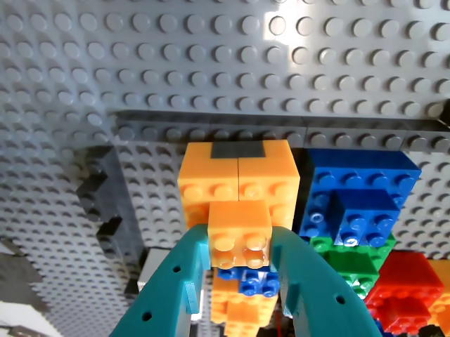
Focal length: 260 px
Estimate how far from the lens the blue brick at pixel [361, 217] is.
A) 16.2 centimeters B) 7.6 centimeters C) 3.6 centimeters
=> B
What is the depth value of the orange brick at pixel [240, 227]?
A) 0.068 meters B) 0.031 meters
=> A
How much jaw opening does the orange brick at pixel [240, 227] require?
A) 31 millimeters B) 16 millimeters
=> B
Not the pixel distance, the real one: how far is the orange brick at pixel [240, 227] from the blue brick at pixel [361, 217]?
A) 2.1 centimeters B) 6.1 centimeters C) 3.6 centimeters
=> C
